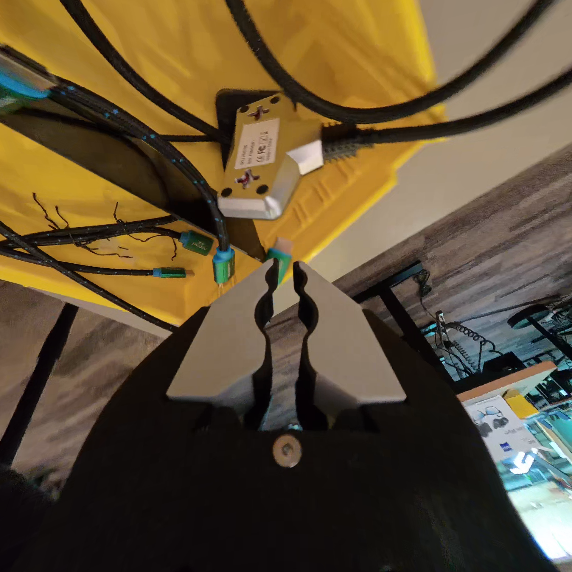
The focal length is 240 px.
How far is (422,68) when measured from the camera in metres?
0.11

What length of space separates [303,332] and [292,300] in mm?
1498

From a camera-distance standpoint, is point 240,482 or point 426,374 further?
point 426,374

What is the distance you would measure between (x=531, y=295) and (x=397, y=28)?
326.4 cm

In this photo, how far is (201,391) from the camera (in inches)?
2.54

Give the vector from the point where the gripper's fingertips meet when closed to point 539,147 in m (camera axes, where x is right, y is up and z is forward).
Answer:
(0.297, 0.147, 0.129)

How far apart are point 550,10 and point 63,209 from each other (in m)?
0.43

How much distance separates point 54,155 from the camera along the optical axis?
0.18 meters

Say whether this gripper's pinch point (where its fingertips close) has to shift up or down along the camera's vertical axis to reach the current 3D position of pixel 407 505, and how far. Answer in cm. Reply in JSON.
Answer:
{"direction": "down", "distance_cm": 5.4}

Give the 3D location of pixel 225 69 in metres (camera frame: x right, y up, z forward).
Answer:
(-0.042, 0.153, 0.170)

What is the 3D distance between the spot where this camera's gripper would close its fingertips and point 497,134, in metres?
0.29

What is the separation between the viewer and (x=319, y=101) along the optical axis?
127 millimetres

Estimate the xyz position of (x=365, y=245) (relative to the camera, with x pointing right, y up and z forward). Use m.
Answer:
(0.110, 0.056, 0.333)

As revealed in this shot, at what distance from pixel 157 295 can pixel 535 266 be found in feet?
9.02

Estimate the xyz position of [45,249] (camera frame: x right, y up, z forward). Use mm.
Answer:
(-210, 32, 209)

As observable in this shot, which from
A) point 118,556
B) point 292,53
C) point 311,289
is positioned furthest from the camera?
point 292,53

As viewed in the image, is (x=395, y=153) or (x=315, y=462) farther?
(x=395, y=153)

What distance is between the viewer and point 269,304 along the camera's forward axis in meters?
0.11

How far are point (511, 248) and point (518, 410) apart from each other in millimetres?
1046

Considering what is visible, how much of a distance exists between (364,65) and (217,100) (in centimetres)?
10.2

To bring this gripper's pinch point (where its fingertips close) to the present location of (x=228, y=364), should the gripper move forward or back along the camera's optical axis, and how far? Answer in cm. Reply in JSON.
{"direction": "back", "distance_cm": 8.0}

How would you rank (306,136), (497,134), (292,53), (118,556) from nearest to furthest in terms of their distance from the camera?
(118,556)
(306,136)
(292,53)
(497,134)

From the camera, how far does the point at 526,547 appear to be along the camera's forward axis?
0.04 metres

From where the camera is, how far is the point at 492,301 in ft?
7.37

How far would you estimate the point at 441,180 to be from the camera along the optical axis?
0.933ft

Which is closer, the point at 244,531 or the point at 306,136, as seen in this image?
the point at 244,531

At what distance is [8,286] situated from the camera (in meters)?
1.04
